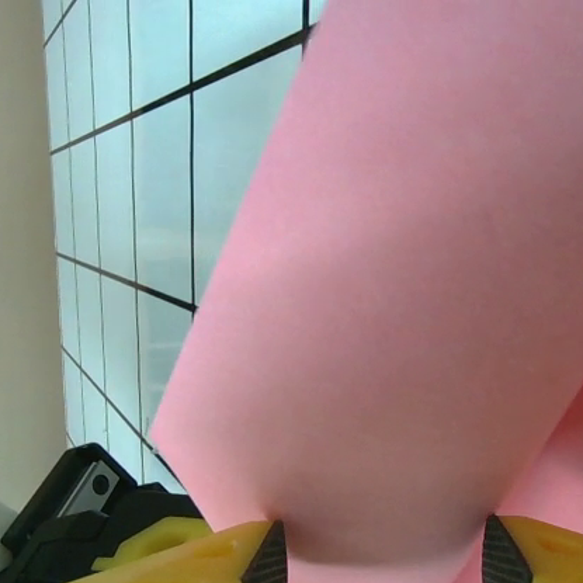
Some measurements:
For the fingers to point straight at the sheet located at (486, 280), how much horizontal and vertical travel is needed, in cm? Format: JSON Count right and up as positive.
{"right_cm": 1.4, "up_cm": 4.5}

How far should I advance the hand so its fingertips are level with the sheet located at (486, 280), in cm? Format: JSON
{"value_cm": 0.6}

